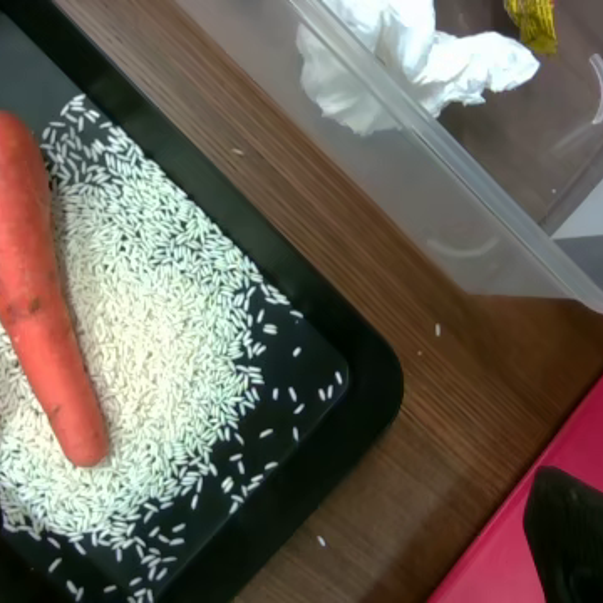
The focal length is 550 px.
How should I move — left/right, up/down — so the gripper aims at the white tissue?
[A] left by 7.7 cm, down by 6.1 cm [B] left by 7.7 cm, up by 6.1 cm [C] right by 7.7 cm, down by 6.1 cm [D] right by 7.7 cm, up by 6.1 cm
[D] right by 7.7 cm, up by 6.1 cm
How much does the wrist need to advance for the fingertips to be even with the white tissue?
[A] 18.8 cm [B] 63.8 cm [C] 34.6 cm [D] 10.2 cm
[A] 18.8 cm
